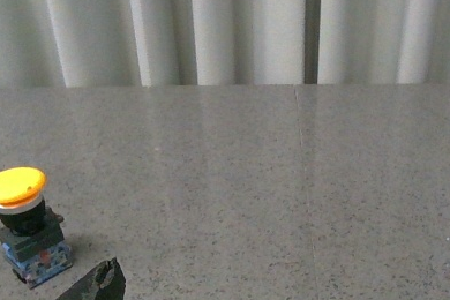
the yellow button ahead of fingertips along the gripper's pointing direction = 0.167 metres
the yellow button lateral side relative to the gripper = left
